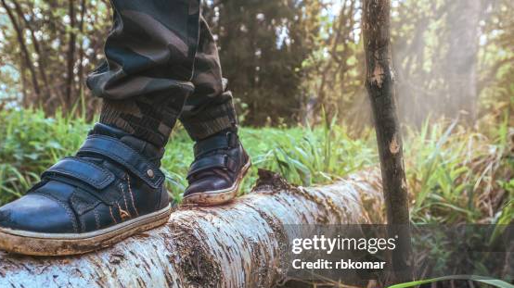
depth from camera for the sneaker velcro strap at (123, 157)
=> Roughly 21.5 in.
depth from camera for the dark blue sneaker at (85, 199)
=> Roughly 19.9 in.
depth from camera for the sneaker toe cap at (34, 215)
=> Roughly 18.4 in.
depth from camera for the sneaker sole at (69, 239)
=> Roughly 18.6 in.
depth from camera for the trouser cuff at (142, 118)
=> Roughly 22.6 in.
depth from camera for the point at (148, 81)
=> Roughly 22.3 in.
